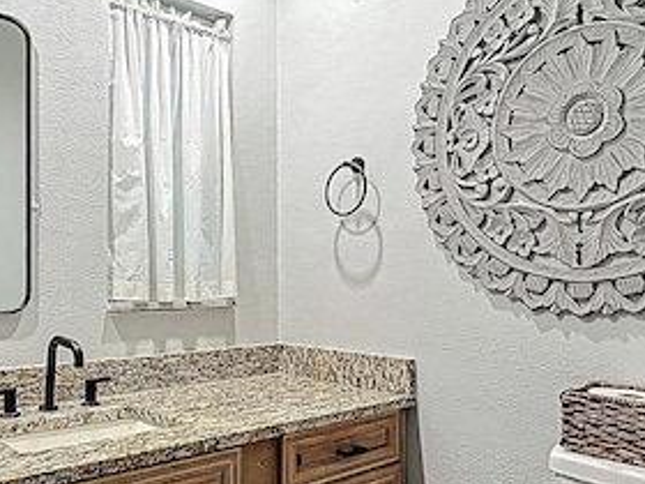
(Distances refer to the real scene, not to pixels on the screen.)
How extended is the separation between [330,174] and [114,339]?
0.90 metres

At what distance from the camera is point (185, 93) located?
227 centimetres

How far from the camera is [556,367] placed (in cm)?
184

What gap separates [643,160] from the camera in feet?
5.57

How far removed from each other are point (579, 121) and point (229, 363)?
4.21 ft

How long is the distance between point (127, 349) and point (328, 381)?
0.67m

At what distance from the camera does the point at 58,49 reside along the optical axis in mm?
1974

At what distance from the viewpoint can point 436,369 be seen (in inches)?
81.4

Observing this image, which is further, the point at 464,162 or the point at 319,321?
the point at 319,321

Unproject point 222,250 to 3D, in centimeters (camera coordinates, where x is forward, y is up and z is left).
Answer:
(234, -3, 35)

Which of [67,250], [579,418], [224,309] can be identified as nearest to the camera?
[579,418]

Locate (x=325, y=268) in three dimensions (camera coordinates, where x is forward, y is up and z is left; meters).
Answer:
(2.39, -0.09, 0.00)

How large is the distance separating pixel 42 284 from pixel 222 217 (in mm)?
666

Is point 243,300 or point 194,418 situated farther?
point 243,300

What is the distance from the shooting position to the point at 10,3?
73.9 inches

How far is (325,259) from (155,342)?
636mm

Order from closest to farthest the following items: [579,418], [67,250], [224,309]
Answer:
[579,418], [67,250], [224,309]

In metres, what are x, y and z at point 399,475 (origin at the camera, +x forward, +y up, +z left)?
(2.08, -0.70, -0.22)

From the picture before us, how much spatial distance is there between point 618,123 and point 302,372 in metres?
1.25

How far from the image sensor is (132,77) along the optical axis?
2136mm

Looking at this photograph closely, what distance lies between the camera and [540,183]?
6.08ft

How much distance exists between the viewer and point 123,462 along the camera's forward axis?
136cm
